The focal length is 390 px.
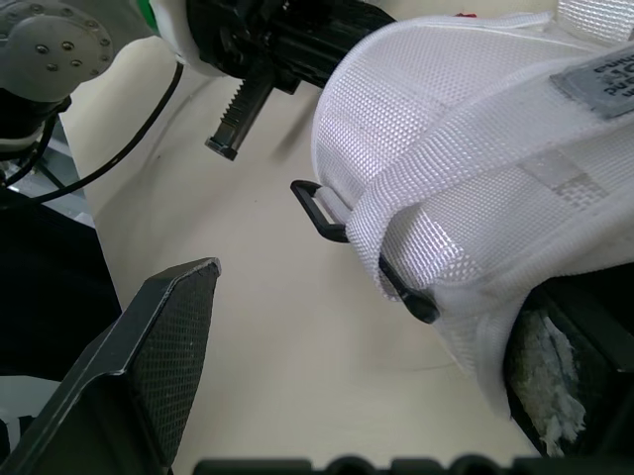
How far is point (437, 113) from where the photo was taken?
8.8 centimetres

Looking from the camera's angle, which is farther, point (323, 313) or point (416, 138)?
point (323, 313)

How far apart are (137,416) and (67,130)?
422 mm

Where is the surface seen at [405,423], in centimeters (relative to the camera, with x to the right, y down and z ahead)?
(2.8, 6.0, 12.6)

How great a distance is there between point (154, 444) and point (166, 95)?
0.275 meters

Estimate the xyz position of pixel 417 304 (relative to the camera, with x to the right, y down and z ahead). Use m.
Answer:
(0.019, 0.012, 0.073)

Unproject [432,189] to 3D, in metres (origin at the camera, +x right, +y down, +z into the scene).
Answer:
(0.022, -0.010, 0.075)

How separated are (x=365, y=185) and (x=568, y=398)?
0.063 metres

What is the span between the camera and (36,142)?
248mm

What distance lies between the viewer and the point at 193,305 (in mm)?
83

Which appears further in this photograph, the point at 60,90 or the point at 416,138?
the point at 60,90

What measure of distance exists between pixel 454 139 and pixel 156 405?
0.236 ft

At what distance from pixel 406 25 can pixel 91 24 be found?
0.155m

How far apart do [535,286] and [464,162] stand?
0.026 m

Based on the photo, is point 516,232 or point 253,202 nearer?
point 516,232

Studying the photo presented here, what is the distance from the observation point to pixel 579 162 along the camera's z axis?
6.4 centimetres

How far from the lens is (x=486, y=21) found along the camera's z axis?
103 millimetres

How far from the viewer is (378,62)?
10.7 centimetres

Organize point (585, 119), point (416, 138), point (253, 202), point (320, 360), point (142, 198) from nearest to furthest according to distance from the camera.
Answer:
1. point (585, 119)
2. point (416, 138)
3. point (320, 360)
4. point (253, 202)
5. point (142, 198)

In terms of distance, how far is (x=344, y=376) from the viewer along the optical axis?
0.143 m

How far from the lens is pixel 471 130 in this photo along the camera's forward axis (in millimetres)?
74

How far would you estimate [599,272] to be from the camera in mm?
68

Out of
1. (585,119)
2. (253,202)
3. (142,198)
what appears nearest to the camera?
(585,119)
